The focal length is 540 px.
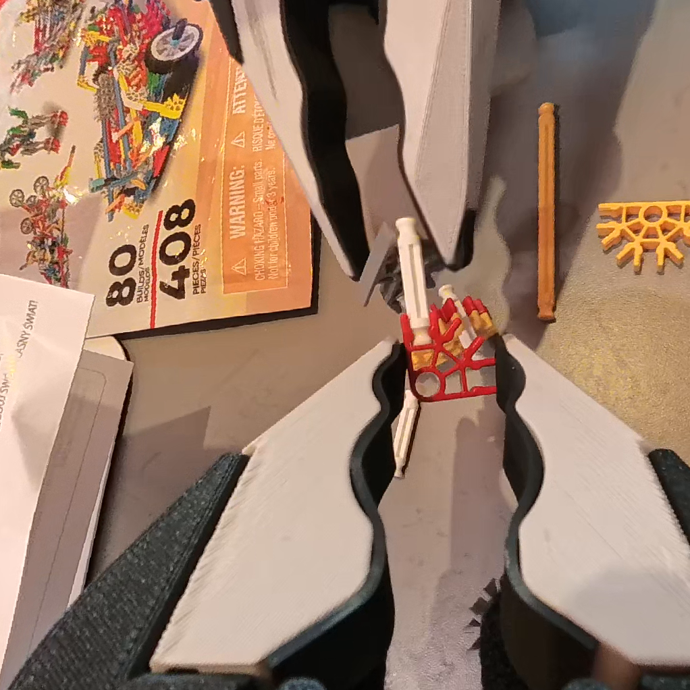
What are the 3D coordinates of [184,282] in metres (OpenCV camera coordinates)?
(-0.068, -0.025, 0.273)

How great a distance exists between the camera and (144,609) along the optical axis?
7.2 centimetres

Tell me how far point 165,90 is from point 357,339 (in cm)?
17.8

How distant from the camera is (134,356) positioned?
289 mm

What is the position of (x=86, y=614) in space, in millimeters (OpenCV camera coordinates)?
(-31, 34, 72)

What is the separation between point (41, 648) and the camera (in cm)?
6.9

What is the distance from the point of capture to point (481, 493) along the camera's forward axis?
18.6 cm

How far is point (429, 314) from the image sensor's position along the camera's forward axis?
14.3 centimetres

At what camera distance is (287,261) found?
0.251 meters

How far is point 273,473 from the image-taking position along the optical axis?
3.62 inches

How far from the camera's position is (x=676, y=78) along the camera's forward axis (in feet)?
0.633

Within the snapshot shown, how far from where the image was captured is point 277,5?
0.506 feet

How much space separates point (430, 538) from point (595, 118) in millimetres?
172

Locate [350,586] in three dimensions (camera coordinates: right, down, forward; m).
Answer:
(0.001, 0.032, 0.069)
